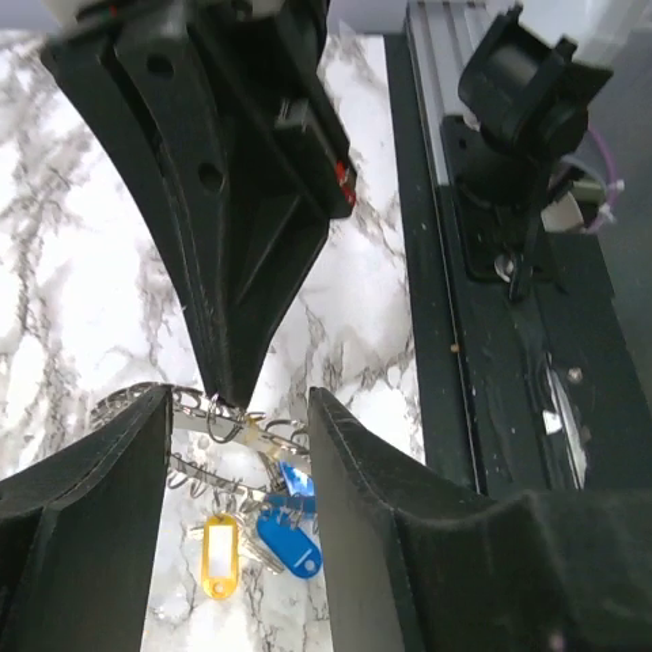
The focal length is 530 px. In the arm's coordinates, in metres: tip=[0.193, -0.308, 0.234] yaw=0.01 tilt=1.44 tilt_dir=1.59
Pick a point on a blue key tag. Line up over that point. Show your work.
Blue key tag: pixel (290, 542)
Spot straight below the gripper: (263, 549)
Gap right in the image ≈ 0.016 m
Gap up in the image ≈ 0.003 m
Image right, in the arm's axes = (cos(yaw), sin(yaw)) = (cos(0.01), sin(0.01)) = (1.000, 0.010)
Image up, in the arm's axes = (-sin(yaw), cos(yaw)) = (-0.010, 1.000)
Move = gap right * image right + gap up * image up = 0.016 * (1.000, 0.010) + 0.003 * (-0.010, 1.000) = (0.016, 0.003) m
New position = tip + move = (0.193, -0.308) + (0.016, 0.003) = (0.209, -0.305) m
Distance to move = sqrt(0.016^2 + 0.003^2) = 0.016 m
Lined up before moving (within 0.02 m)? 0.016 < 0.02, so yes
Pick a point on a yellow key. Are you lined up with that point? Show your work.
Yellow key: pixel (220, 564)
Spot straight below the gripper: (263, 549)
Gap right in the image ≈ -0.027 m
Gap up in the image ≈ -0.010 m
Image right, in the arm's axes = (cos(yaw), sin(yaw)) = (cos(0.01), sin(0.01)) = (1.000, 0.010)
Image up, in the arm's axes = (-sin(yaw), cos(yaw)) = (-0.010, 1.000)
Move = gap right * image right + gap up * image up = -0.027 * (1.000, 0.010) + (-0.010) * (-0.010, 1.000) = (-0.027, -0.010) m
New position = tip + move = (0.193, -0.308) + (-0.027, -0.010) = (0.166, -0.318) m
Distance to move = sqrt((-0.027)^2 + (-0.010)^2) = 0.029 m
Lined up (within 0.02 m)? 0.029 >= 0.02, so no
